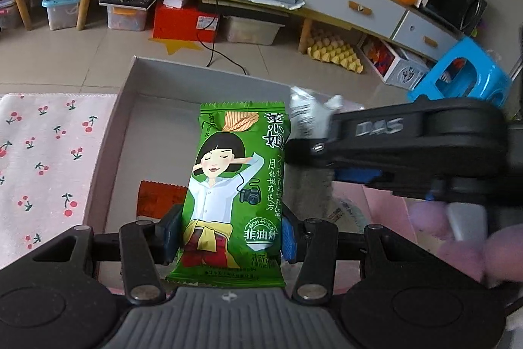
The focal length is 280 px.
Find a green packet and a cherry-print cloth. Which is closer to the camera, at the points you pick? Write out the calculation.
Green packet: at (231, 211), depth ≈ 12.2 cm
Cherry-print cloth: at (12, 162), depth ≈ 18.7 cm
Depths: 12.2 < 18.7
Closer to the camera: green packet
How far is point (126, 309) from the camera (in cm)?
5.5
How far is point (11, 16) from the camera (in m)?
0.758
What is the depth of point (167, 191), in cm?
20.2
